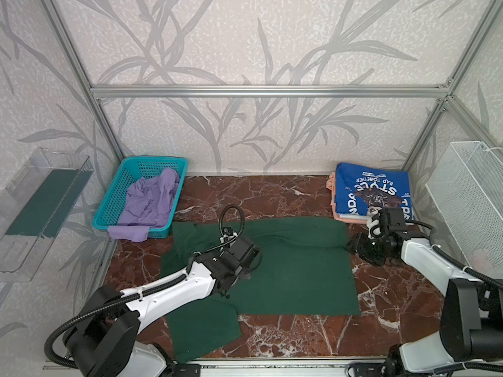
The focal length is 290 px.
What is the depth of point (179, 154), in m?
1.202
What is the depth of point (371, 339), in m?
0.823
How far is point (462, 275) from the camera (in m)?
0.494
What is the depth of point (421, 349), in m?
0.581
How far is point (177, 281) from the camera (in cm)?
52.8
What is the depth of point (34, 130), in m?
0.754
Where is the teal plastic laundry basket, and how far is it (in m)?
(110, 213), 1.039 m
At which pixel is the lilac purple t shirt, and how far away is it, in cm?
(149, 202), 112.2 cm
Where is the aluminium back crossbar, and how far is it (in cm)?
(419, 91), 96.9 cm
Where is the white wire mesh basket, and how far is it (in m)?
(494, 237), 0.791 m
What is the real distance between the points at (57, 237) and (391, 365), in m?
0.826
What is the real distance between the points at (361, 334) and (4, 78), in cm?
112.1
